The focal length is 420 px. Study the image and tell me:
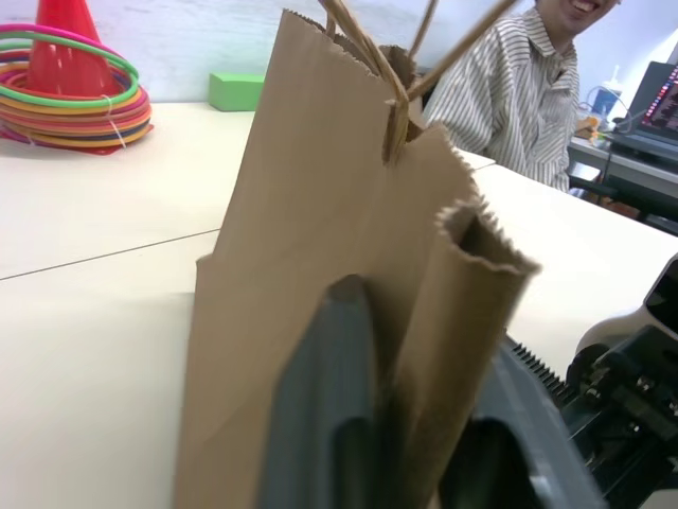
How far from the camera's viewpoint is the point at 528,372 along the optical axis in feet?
0.220

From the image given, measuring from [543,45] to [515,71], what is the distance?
3.24 inches

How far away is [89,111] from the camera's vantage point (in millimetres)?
420

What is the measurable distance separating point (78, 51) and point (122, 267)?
28.2 centimetres

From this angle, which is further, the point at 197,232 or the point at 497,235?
the point at 197,232

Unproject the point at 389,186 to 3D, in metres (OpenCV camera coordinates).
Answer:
(0.010, -0.014, 0.085)

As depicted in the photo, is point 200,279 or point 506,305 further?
point 200,279

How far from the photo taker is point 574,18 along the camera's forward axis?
894 mm

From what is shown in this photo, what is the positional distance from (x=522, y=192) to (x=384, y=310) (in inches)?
26.74

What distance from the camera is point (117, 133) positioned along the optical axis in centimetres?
43.5

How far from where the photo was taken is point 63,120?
1.354 feet

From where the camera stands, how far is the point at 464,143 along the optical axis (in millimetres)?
959

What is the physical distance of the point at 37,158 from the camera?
1.304ft

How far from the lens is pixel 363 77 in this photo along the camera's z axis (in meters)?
0.100

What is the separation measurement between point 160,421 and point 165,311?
84mm

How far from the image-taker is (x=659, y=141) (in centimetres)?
92.7

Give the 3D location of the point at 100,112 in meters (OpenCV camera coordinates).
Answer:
(-0.249, -0.146, 0.427)

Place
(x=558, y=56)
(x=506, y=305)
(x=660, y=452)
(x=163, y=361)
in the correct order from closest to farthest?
(x=506, y=305)
(x=660, y=452)
(x=163, y=361)
(x=558, y=56)

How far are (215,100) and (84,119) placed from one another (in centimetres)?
29.2

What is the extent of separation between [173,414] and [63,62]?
40.8 cm

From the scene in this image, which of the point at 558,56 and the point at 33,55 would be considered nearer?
the point at 33,55

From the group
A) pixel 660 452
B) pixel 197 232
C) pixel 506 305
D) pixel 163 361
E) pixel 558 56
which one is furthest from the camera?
pixel 558 56

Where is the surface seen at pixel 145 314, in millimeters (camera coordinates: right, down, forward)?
(-127, 40, 270)
